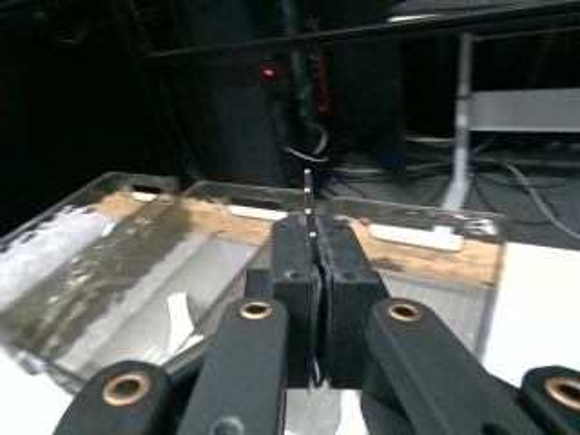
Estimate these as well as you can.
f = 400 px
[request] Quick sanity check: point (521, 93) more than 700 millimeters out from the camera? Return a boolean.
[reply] True
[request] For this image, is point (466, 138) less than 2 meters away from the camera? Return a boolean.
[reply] True
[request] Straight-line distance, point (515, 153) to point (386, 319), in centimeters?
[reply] 202.7 centimeters
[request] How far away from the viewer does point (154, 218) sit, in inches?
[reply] 17.6 inches
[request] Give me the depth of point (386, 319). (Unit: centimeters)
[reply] 6.8 centimeters
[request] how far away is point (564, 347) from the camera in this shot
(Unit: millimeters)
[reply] 304 millimeters
